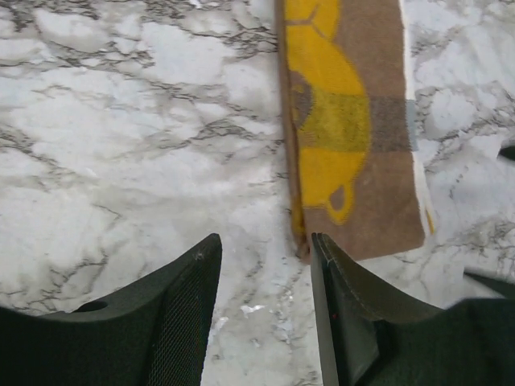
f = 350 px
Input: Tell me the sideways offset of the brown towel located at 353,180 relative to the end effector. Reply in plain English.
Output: Measured left/right from the fingertips, the brown towel located at 353,180 sits 6.5 cm right.
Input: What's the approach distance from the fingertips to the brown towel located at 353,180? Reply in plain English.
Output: The forward offset of the brown towel located at 353,180 from the gripper's fingertips along the tool axis is 10.5 cm.
